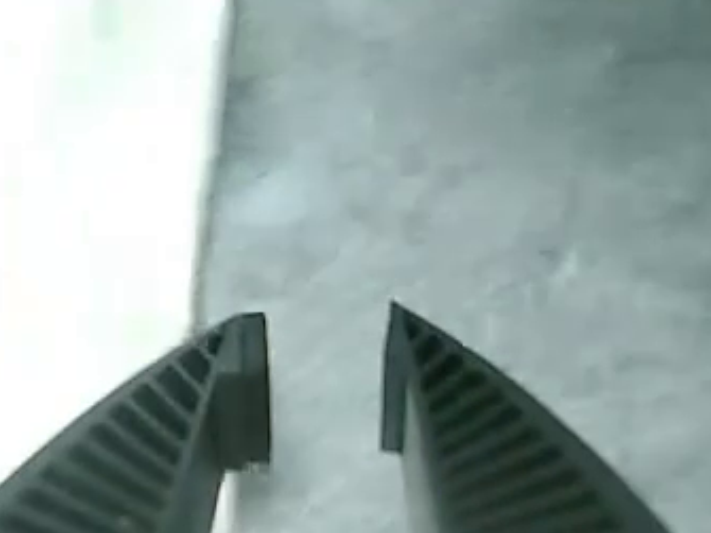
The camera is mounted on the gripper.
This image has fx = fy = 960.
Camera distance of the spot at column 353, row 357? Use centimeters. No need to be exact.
23 cm
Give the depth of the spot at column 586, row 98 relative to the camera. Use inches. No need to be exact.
8 in
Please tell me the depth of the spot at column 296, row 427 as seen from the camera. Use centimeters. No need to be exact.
24 cm
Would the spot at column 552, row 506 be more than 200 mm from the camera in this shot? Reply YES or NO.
NO
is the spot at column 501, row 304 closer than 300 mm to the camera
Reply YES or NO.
YES
